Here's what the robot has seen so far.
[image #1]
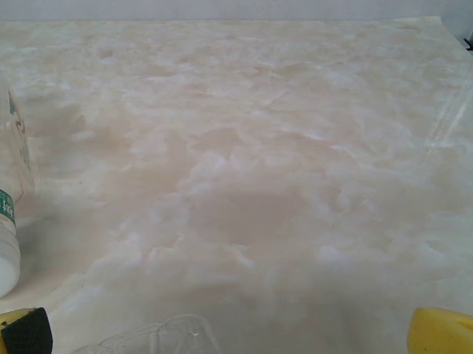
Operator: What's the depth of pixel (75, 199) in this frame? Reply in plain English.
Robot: The camera is separated from pixel (75, 199) by 23.3cm.
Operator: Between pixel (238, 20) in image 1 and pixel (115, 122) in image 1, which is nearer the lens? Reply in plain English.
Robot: Out of pixel (115, 122) in image 1 and pixel (238, 20) in image 1, closest to the camera is pixel (115, 122) in image 1.
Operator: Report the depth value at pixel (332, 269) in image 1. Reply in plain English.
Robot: The camera sees pixel (332, 269) in image 1 at a depth of 20.0cm.
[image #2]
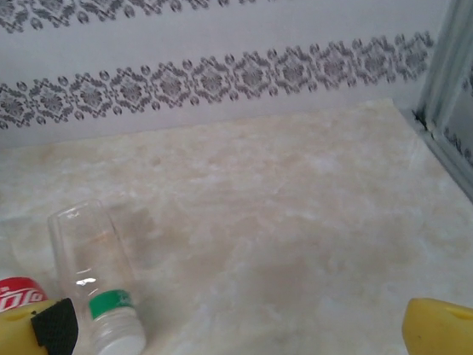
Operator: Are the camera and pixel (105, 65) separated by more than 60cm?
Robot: no
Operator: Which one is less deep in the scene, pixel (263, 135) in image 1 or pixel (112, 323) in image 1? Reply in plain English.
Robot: Looking at pixel (263, 135) in image 1 and pixel (112, 323) in image 1, what sits nearer the lens is pixel (112, 323) in image 1.
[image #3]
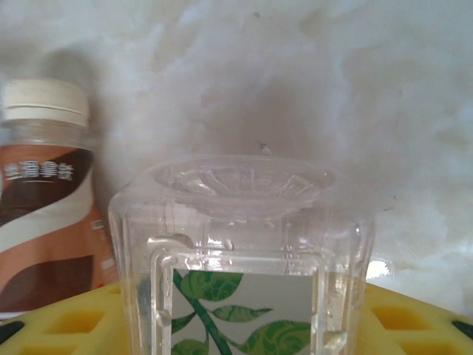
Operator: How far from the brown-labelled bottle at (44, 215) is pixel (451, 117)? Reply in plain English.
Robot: The distance separating pixel (451, 117) and the brown-labelled bottle at (44, 215) is roughly 17.2cm.
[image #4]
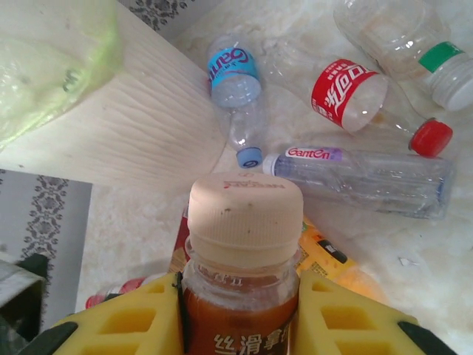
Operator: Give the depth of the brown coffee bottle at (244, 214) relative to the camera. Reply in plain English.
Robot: The brown coffee bottle at (244, 214) appears at a camera distance of 6.9cm.
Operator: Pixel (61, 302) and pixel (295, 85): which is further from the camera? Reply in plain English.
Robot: Out of pixel (61, 302) and pixel (295, 85), the one further from the camera is pixel (61, 302).
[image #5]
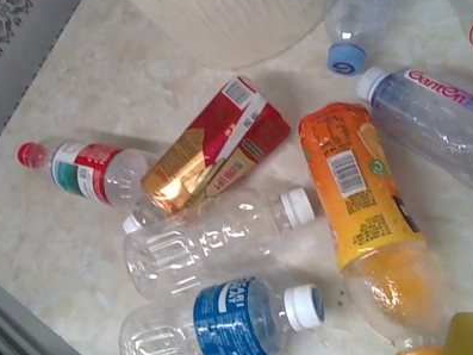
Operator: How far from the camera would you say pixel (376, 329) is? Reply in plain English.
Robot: The range from the camera to pixel (376, 329) is 31.8cm.
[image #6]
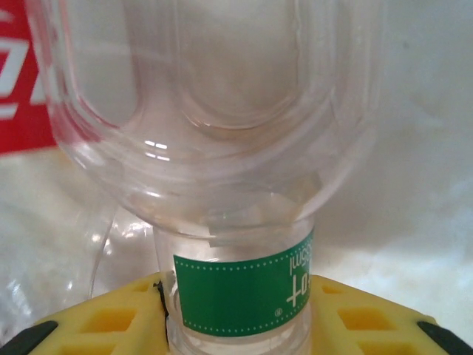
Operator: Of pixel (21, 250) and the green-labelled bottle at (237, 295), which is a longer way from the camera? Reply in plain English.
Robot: Of pixel (21, 250) and the green-labelled bottle at (237, 295), the more remote from the camera is pixel (21, 250).
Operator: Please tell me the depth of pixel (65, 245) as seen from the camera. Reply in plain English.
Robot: From the lens, pixel (65, 245) is about 12.1cm away.
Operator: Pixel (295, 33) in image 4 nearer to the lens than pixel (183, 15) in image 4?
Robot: yes
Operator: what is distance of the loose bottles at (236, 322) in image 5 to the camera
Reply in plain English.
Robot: The camera depth at the loose bottles at (236, 322) in image 5 is 33.7cm.
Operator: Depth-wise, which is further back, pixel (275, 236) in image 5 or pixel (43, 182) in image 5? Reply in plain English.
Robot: Between pixel (275, 236) in image 5 and pixel (43, 182) in image 5, the object deeper in the scene is pixel (43, 182) in image 5.
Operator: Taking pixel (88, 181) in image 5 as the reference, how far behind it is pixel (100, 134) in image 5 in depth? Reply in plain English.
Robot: The depth offset of pixel (100, 134) in image 5 relative to pixel (88, 181) in image 5 is 11.3cm.
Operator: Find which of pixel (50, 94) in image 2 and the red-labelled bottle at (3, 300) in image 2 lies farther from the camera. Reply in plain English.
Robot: Given pixel (50, 94) in image 2 and the red-labelled bottle at (3, 300) in image 2, the farther one from the lens is pixel (50, 94) in image 2.
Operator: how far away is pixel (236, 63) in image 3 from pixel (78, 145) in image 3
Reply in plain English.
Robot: The distance from pixel (78, 145) in image 3 to pixel (236, 63) in image 3 is 7.8cm.
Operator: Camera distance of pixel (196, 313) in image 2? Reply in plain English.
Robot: The z-distance from the camera to pixel (196, 313) in image 2 is 30.5cm.
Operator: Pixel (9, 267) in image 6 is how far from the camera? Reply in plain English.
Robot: The distance from the camera to pixel (9, 267) in image 6 is 12.7cm.
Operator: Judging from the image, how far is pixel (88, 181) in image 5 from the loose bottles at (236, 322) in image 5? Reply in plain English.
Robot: A string stretched from pixel (88, 181) in image 5 to the loose bottles at (236, 322) in image 5 would measure 22.8cm.
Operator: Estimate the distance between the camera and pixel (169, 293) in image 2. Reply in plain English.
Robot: The image puts pixel (169, 293) in image 2 at a depth of 32.3cm.
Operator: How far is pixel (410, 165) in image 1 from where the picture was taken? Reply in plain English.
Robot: Looking through the camera, pixel (410, 165) in image 1 is about 25.9cm away.
